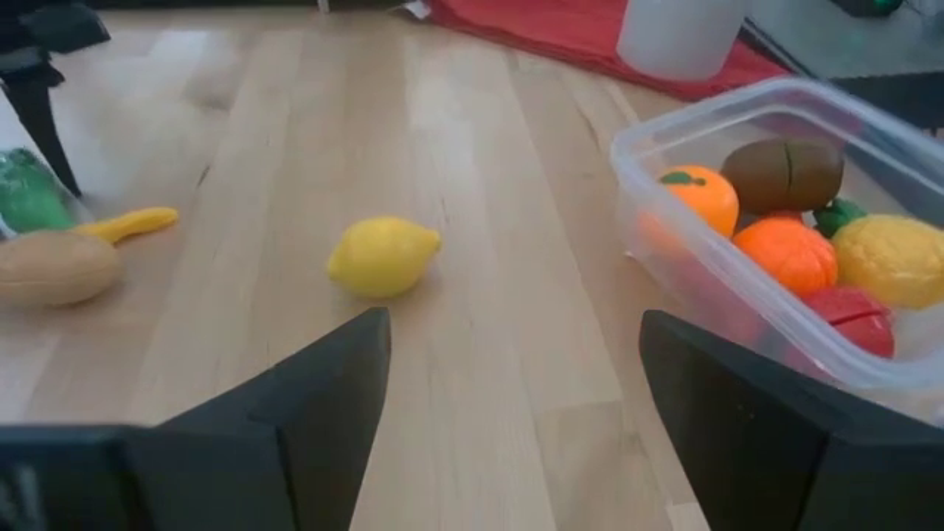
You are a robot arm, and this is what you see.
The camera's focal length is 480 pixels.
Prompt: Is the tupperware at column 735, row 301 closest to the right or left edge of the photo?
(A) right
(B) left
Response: A

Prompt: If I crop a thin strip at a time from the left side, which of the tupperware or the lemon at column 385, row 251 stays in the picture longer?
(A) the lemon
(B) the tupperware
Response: B

